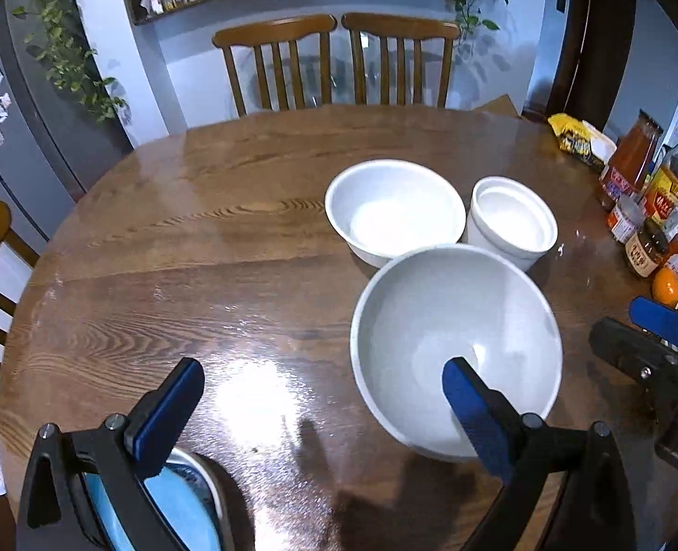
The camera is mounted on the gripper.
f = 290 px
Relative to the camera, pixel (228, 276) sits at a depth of 25.2 cm.
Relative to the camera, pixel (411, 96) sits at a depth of 100.0 cm.
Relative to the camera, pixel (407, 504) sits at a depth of 14.5 cm.
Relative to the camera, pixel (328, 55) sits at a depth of 80.0 cm.
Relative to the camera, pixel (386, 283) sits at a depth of 18.2 cm.
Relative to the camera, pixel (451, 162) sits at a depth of 34.3 cm.
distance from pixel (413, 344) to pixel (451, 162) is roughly 26.5 cm
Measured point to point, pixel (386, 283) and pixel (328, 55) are 100.3 cm apart.
